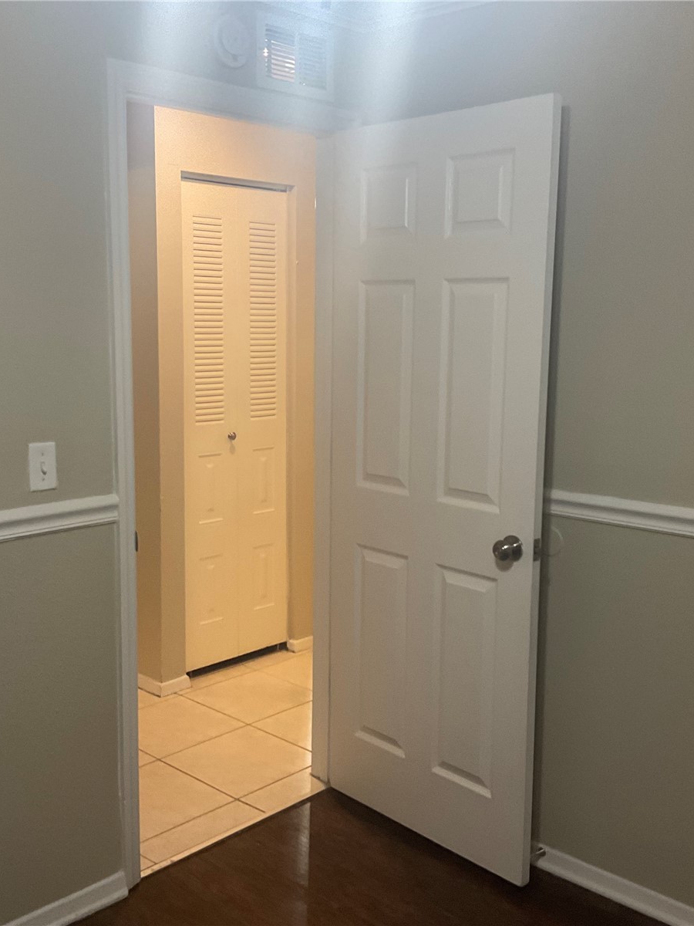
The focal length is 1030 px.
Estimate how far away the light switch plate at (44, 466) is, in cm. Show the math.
Edges: (41, 442), (44, 490)
Physical size ≈ 11.6 cm
Apparent size = sqrt((44 - 41)^2 + (490 - 442)^2) = 48 px
Distance = focal length * physical size / apparent size = 1030 * 11.6 / 48 = 248.9 cm
